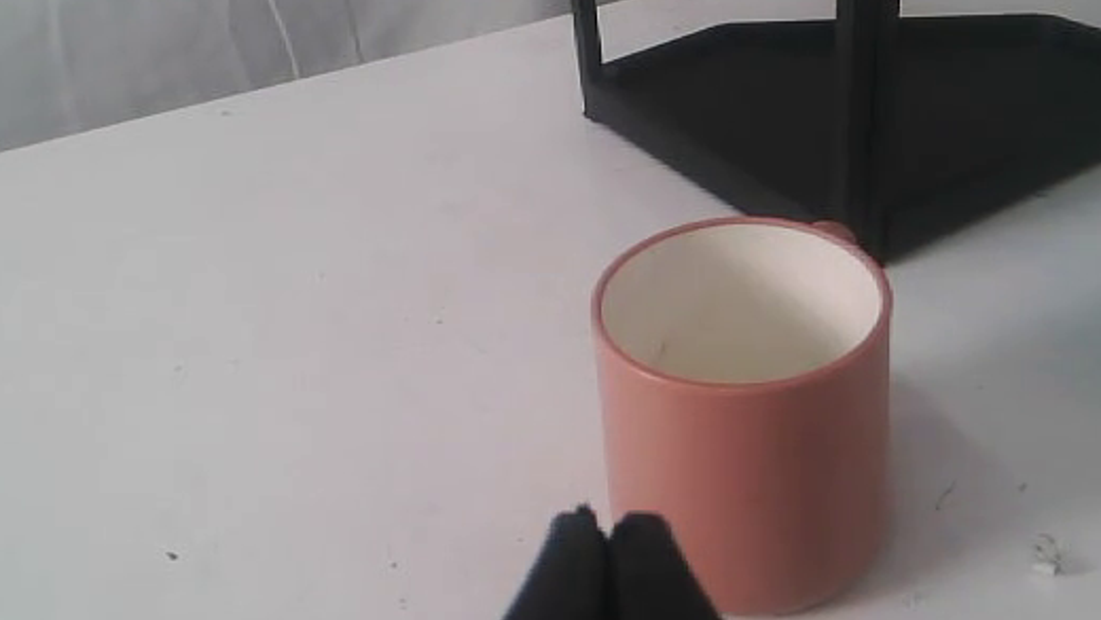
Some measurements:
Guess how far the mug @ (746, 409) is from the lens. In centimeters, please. I'd estimate 25.0 cm.
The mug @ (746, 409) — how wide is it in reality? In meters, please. 0.077 m or so.
